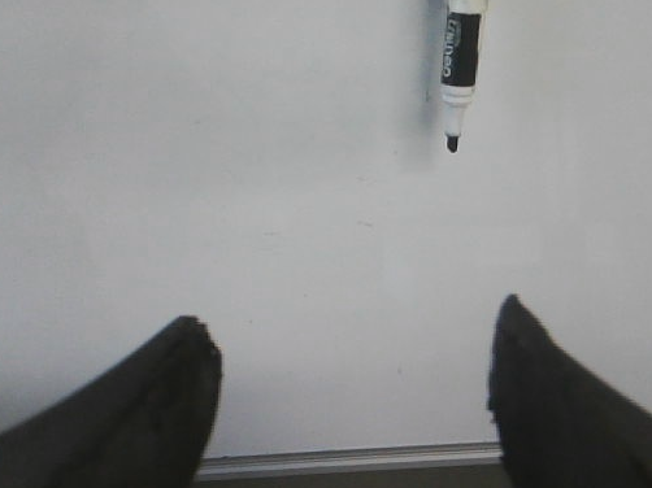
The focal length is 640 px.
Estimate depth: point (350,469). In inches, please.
15.9 inches
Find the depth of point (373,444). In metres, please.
0.399 metres
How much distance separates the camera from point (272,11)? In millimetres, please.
264 millimetres
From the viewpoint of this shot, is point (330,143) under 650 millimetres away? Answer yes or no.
Yes
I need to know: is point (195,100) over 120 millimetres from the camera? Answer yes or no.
Yes
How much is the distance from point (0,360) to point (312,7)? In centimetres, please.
25.1 centimetres
